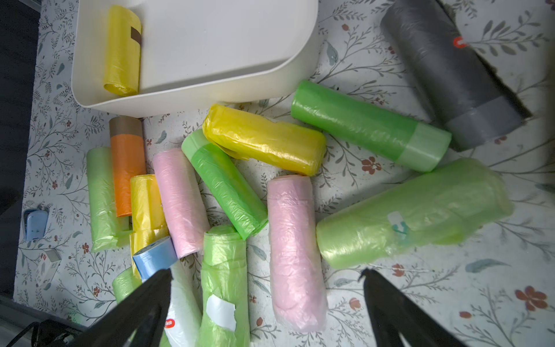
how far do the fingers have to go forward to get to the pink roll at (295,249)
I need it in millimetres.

79mm.

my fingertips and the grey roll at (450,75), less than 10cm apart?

No.

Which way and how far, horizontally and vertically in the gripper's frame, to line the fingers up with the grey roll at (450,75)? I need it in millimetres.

Right by 160mm, then up by 81mm.

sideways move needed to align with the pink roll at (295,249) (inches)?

Right by 1in.

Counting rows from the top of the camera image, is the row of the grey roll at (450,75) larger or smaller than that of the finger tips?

Smaller.

